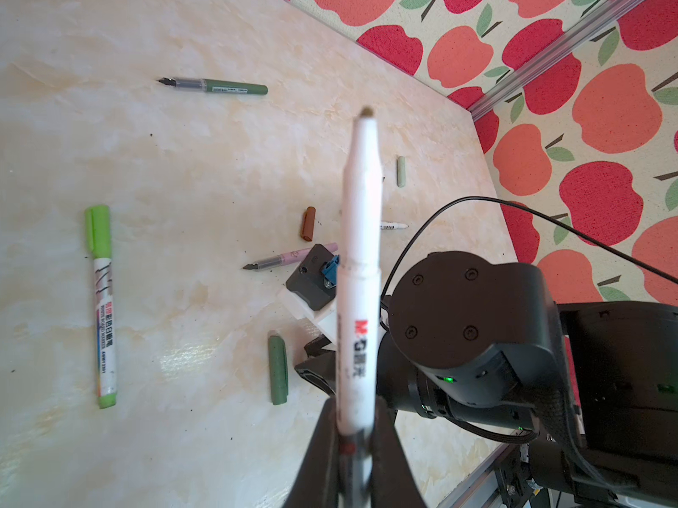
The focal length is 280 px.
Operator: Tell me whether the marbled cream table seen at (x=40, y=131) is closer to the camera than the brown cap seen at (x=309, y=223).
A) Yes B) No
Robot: A
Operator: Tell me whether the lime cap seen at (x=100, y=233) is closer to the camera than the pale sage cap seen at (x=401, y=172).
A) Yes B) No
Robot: A
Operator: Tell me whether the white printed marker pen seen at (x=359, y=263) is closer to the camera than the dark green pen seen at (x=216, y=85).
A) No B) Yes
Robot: B
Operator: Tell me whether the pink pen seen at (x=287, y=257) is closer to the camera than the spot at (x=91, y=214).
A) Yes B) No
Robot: B
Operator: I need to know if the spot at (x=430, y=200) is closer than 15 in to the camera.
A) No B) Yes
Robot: A
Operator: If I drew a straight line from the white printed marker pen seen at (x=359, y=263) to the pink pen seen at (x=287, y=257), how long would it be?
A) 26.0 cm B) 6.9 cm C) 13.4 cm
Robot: A
